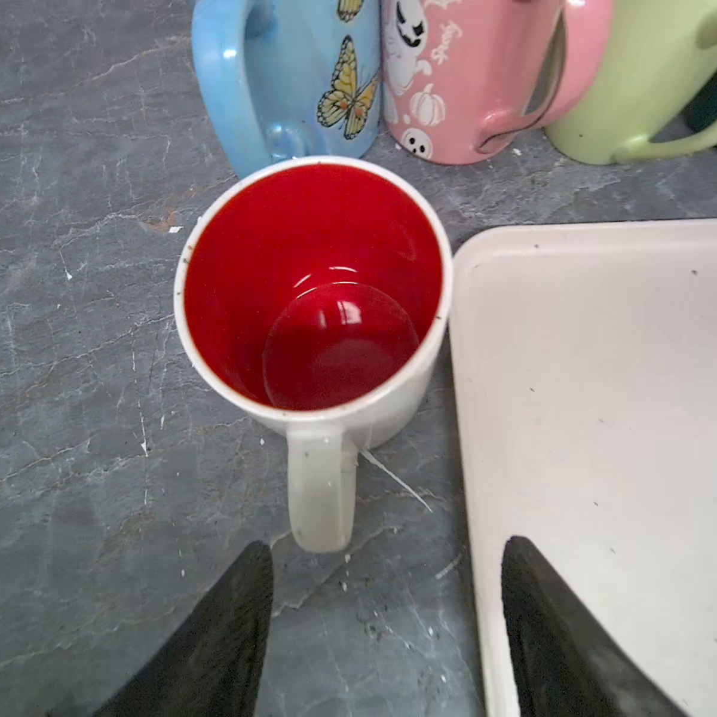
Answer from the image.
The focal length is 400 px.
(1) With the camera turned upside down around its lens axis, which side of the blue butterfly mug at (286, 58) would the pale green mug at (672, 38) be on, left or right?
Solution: left
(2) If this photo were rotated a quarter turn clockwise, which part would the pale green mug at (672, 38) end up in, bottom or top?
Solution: bottom
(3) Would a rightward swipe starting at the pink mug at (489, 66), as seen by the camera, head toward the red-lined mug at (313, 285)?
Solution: no
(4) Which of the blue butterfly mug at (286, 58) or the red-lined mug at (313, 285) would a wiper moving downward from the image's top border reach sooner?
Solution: the blue butterfly mug
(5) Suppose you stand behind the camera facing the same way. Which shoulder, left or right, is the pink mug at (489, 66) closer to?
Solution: right
